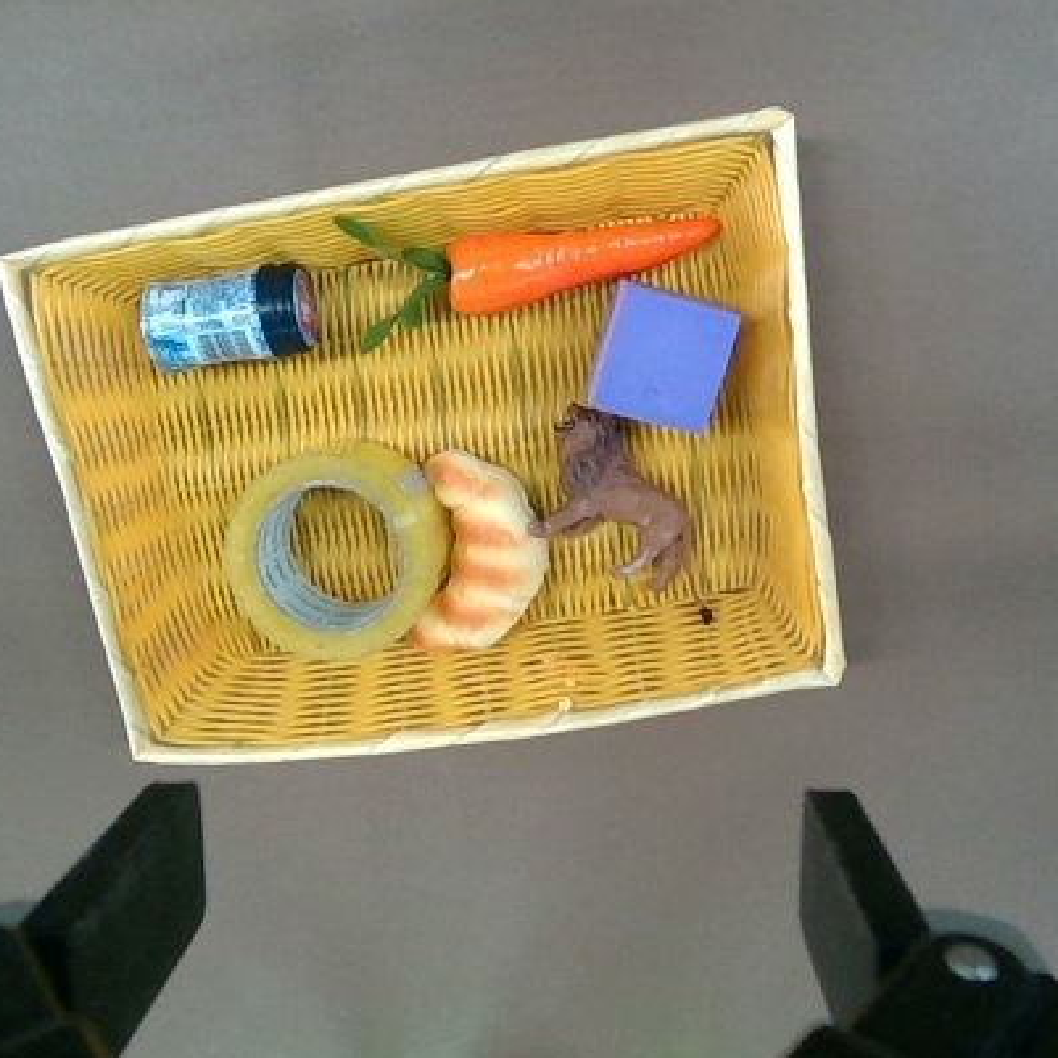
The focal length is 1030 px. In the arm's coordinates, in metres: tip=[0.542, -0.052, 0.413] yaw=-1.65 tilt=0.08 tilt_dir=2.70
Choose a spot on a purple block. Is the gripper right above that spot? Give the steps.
Purple block: pixel (663, 357)
Going straight down, the gripper lands at: (571, 419)
Offset right in the picture ≈ 0.045 m
Offset up in the picture ≈ 0.037 m
Picture right, in the arm's axes = (cos(yaw), sin(yaw)) = (cos(-1.65), sin(-1.65)) = (-0.079, -0.997)
Picture up, in the arm's axes = (-sin(yaw), cos(yaw)) = (0.997, -0.079)
Move = offset right × picture right + offset up × picture up = 0.045 × (-0.079, -0.997) + 0.037 × (0.997, -0.079) = (0.033, -0.048) m
Target = tip + move = (0.542, -0.052) + (0.033, -0.048) = (0.575, -0.100) m
Distance to move = √(0.033² + (-0.048)²) = 0.058 m
Lined up (within 0.02 m)? 0.058 ≥ 0.02, so no
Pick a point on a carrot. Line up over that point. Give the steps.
Carrot: pixel (510, 267)
Going straight down, the gripper lands at: (571, 419)
Offset right in the picture ≈ -0.030 m
Offset up in the picture ≈ 0.080 m
Picture right, in the arm's axes = (cos(yaw), sin(yaw)) = (cos(-1.65), sin(-1.65)) = (-0.079, -0.997)
Picture up, in the arm's axes = (-sin(yaw), cos(yaw)) = (0.997, -0.079)
Move = offset right × picture right + offset up × picture up = -0.030 × (-0.079, -0.997) + 0.080 × (0.997, -0.079) = (0.082, 0.024) m
Target = tip + move = (0.542, -0.052) + (0.082, 0.024) = (0.624, -0.028) m
Distance to move = √(0.082² + 0.024²) = 0.085 m
Lined up before moving (within 0.02 m)? 0.085 ≥ 0.02, so no
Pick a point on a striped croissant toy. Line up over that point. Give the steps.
Striped croissant toy: pixel (499, 563)
Going straight down, the gripper lands at: (571, 419)
Offset right in the picture ≈ -0.039 m
Offset up in the picture ≈ -0.076 m
Picture right, in the arm's axes = (cos(yaw), sin(yaw)) = (cos(-1.65), sin(-1.65)) = (-0.079, -0.997)
Picture up, in the arm's axes = (-sin(yaw), cos(yaw)) = (0.997, -0.079)
Move = offset right × picture right + offset up × picture up = -0.039 × (-0.079, -0.997) + (-0.076) × (0.997, -0.079) = (-0.073, 0.045) m
Target = tip + move = (0.542, -0.052) + (-0.073, 0.045) = (0.469, -0.007) m
Distance to move = √((-0.073)² + 0.045²) = 0.086 m
Lined up before moving (within 0.02 m)? 0.086 ≥ 0.02, so no
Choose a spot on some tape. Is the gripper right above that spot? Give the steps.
Tape: pixel (304, 621)
Going straight down, the gripper lands at: (571, 419)
Offset right in the picture ≈ -0.144 m
Offset up in the picture ≈ -0.107 m
Picture right, in the arm's axes = (cos(yaw), sin(yaw)) = (cos(-1.65), sin(-1.65)) = (-0.079, -0.997)
Picture up, in the arm's axes = (-sin(yaw), cos(yaw)) = (0.997, -0.079)
Move = offset right × picture right + offset up × picture up = -0.144 × (-0.079, -0.997) + (-0.107) × (0.997, -0.079) = (-0.095, 0.152) m
Target = tip + move = (0.542, -0.052) + (-0.095, 0.152) = (0.447, 0.100) m
Distance to move = √((-0.095)² + 0.152²) = 0.179 m
Lined up (within 0.02 m)? 0.179 ≥ 0.02, so no
